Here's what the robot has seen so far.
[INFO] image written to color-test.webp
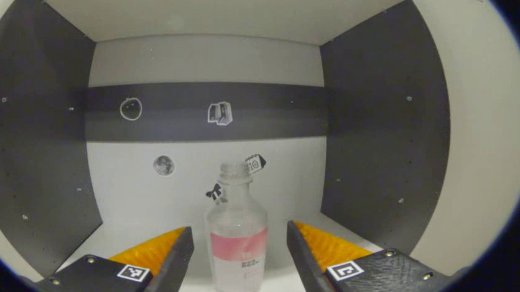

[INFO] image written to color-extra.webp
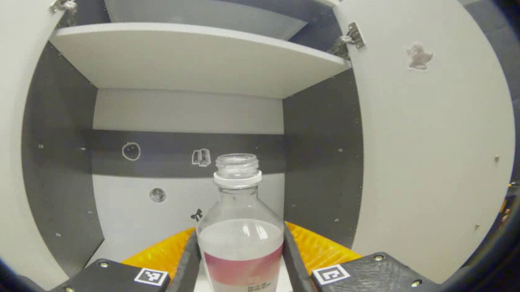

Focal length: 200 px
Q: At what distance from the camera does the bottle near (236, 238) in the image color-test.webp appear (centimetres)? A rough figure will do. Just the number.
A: 16
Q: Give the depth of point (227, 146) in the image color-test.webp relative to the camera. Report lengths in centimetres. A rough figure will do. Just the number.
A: 36
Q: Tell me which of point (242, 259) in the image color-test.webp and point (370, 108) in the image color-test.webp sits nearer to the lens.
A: point (242, 259) in the image color-test.webp
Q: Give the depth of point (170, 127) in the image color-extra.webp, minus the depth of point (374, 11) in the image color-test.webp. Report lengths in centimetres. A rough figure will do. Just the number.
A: 20
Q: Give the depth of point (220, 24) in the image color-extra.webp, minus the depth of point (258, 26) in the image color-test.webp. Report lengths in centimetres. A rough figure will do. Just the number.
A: 9
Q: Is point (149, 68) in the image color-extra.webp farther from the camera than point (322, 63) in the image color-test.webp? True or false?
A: false
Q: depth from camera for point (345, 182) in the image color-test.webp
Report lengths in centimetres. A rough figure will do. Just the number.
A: 37
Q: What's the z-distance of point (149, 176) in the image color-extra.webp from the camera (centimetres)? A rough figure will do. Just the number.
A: 38
